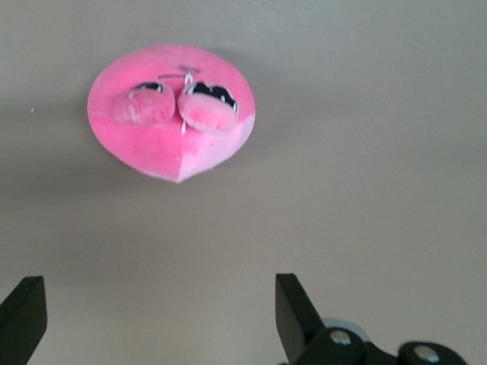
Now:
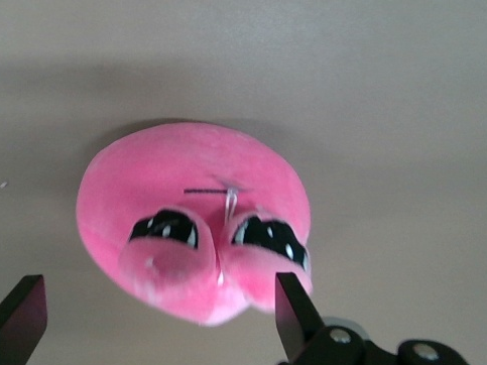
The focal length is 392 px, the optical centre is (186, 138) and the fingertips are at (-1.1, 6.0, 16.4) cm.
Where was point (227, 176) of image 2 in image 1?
[187, 66]
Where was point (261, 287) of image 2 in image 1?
[202, 114]
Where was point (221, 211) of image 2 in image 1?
[182, 86]
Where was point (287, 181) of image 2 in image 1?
[233, 75]
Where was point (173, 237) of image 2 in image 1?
[147, 88]
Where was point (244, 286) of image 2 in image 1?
[192, 116]
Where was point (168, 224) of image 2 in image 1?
[144, 84]
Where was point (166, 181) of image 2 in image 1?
[146, 73]
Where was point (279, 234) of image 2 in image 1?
[217, 91]
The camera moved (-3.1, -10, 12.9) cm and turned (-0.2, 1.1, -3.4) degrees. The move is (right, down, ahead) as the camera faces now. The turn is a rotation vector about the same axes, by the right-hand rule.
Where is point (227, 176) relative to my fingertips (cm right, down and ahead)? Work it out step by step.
In image 1: (187, 66)
Lens distortion: small
Without the rotation = (187, 66) rotated by (0.2, -1.1, 3.4) degrees = (184, 65)
Parallax in y = 65 - 176 = -111 px
Pixels from centre = 65 - 138 = -73 px
Depth = (focal length × move down - pixels from centre × move ahead) / parallax = (392 × (-10) - (-73) × 12.9) / (-111) = (-3920 - (-941.7)) / (-111) = -2978.3 / (-111) = 26.8 cm
Right of the camera = (x - centre x) × depth / focal length = (227 - 186) × 26.8 / 392 = 2.8 cm
Down from the camera = (y - centre y) × depth / focal length = (176 - 138) × 26.8 / 392 = 2.6 cm
Offset = (right, down, depth) - fingertips = (2.8, 2.6, 26.8) - (-1.1, 6.0, 16.4) = (3.9, -3.4, 10.4) cm
Between the fingers? no
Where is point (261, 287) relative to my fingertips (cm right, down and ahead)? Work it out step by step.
In image 1: (202, 114)
Lens distortion: small
Without the rotation = (202, 114) rotated by (0.2, -1.1, 3.4) degrees = (196, 113)
Parallax in y = 113 - 287 = -174 px
Pixels from centre = 113 - 138 = -25 px
Depth = (focal length × move down - pixels from centre × move ahead) / parallax = (392 × (-10) - (-25) × 12.9) / (-174) = (-3920 - (-322.5)) / (-174) = -3597.5 / (-174) = 20.7 cm
Right of the camera = (x - centre x) × depth / focal length = (261 - 186) × 20.7 / 392 = 4.0 cm
Down from the camera = (y - centre y) × depth / focal length = (287 - 138) × 20.7 / 392 = 7.9 cm
Offset = (right, down, depth) - fingertips = (4.0, 7.9, 20.7) - (-1.1, 6.0, 16.4) = (5.1, 1.9, 4.3) cm
Between the fingers? no
